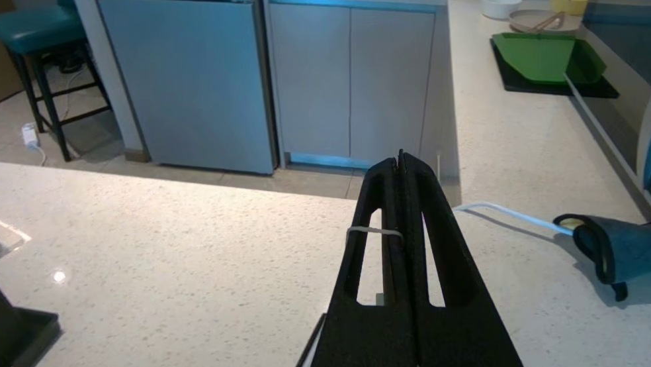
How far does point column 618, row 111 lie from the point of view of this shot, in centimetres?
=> 57.2 cm
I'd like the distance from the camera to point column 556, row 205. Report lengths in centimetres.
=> 52.4 cm
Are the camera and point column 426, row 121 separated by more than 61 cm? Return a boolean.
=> true
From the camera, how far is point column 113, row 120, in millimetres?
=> 2247 mm
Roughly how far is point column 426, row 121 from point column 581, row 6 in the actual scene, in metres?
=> 0.608 m
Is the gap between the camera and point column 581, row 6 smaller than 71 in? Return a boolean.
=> true
